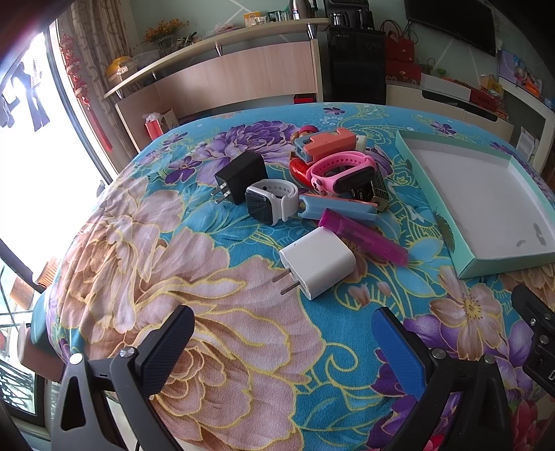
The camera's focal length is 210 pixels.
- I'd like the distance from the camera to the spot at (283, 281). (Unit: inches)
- Its depth is about 6.6 inches.
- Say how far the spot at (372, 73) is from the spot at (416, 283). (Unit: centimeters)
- Looks like 133.0 centimeters.
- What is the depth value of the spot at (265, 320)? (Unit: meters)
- Maybe 0.149 meters.
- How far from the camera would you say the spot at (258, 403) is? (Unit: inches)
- I'd say 4.4 inches.
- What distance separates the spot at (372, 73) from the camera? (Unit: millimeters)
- Somewhere near 860 millimeters.
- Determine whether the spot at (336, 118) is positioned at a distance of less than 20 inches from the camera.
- Yes
